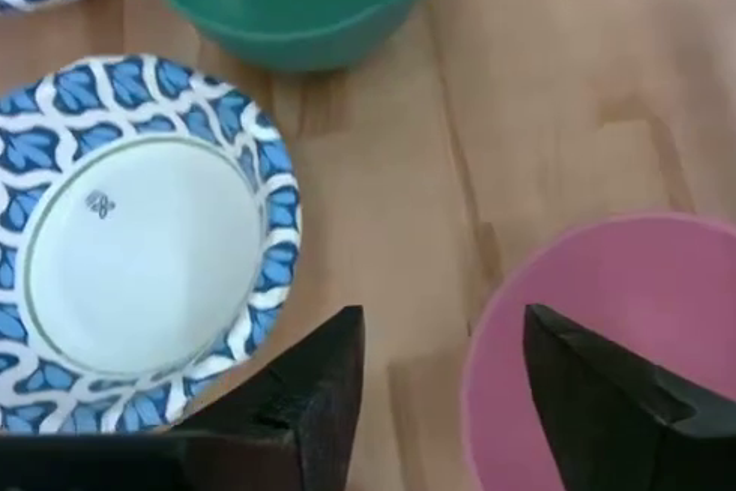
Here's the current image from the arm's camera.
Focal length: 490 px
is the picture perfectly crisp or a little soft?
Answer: a little soft
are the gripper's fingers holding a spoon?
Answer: no, no spoon there
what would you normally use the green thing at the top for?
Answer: holding food
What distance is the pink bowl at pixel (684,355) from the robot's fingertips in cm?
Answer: 16.9 cm
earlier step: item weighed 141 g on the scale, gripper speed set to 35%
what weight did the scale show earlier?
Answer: the scale showed 141 g.
